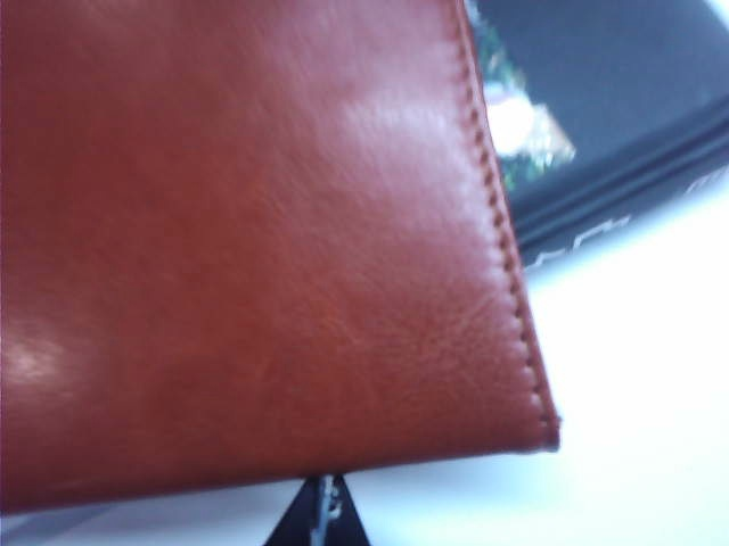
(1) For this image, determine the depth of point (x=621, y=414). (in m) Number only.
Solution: 0.126
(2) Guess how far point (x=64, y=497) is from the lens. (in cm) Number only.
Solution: 9.8
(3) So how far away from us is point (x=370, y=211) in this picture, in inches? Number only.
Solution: 3.9
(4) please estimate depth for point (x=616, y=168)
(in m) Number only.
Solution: 0.113
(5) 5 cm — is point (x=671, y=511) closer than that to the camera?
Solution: No.
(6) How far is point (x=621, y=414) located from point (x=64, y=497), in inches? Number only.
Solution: 4.8
